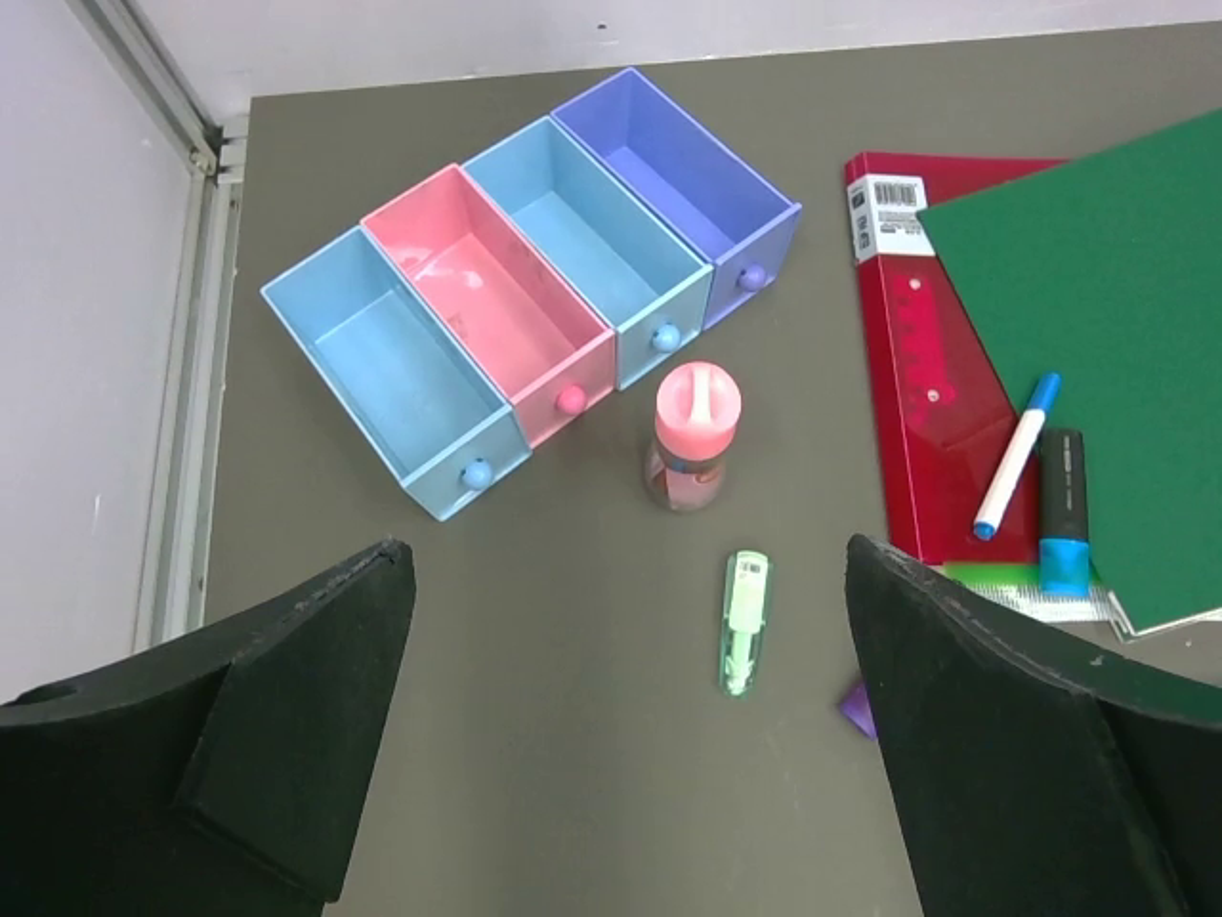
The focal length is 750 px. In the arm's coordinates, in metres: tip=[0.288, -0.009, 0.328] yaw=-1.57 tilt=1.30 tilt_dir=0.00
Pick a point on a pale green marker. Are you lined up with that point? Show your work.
Pale green marker: at (749, 568)
Spot straight below the gripper: (628, 717)
Error right in the picture ≈ 0.072 m
Error up in the picture ≈ 0.084 m
Picture right, in the arm's axes = (cos(yaw), sin(yaw)) = (cos(-1.57), sin(-1.57)) = (0.001, -1.000)
Picture up, in the arm's axes = (-sin(yaw), cos(yaw)) = (1.000, 0.001)
Move = error right × picture right + error up × picture up = 0.072 × (0.001, -1.000) + 0.084 × (1.000, 0.001) = (0.084, -0.072) m
Target = tip + move = (0.288, -0.009) + (0.084, -0.072) = (0.372, -0.081) m
Length of the move = √(0.084² + (-0.072)²) = 0.111 m
Lined up (within 0.02 m)? 0.111 ≥ 0.02, so no
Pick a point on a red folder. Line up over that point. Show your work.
Red folder: at (944, 415)
Spot straight below the gripper: (628, 717)
Error right in the picture ≈ 0.205 m
Error up in the picture ≈ 0.186 m
Picture right, in the arm's axes = (cos(yaw), sin(yaw)) = (cos(-1.57), sin(-1.57)) = (0.001, -1.000)
Picture up, in the arm's axes = (-sin(yaw), cos(yaw)) = (1.000, 0.001)
Move = error right × picture right + error up × picture up = 0.205 × (0.001, -1.000) + 0.186 × (1.000, 0.001) = (0.186, -0.205) m
Target = tip + move = (0.288, -0.009) + (0.186, -0.205) = (0.474, -0.214) m
Length of the move = √(0.186² + (-0.205)²) = 0.277 m
Lined up to begin with (within 0.02 m)? 0.277 ≥ 0.02, so no
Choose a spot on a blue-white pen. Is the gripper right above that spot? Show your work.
Blue-white pen: at (1033, 419)
Spot straight below the gripper: (628, 717)
Error right in the picture ≈ 0.255 m
Error up in the picture ≈ 0.177 m
Picture right, in the arm's axes = (cos(yaw), sin(yaw)) = (cos(-1.57), sin(-1.57)) = (0.001, -1.000)
Picture up, in the arm's axes = (-sin(yaw), cos(yaw)) = (1.000, 0.001)
Move = error right × picture right + error up × picture up = 0.255 × (0.001, -1.000) + 0.177 × (1.000, 0.001) = (0.177, -0.255) m
Target = tip + move = (0.288, -0.009) + (0.177, -0.255) = (0.465, -0.264) m
Length of the move = √(0.177² + (-0.255)²) = 0.310 m
Lined up (within 0.02 m)? 0.310 ≥ 0.02, so no
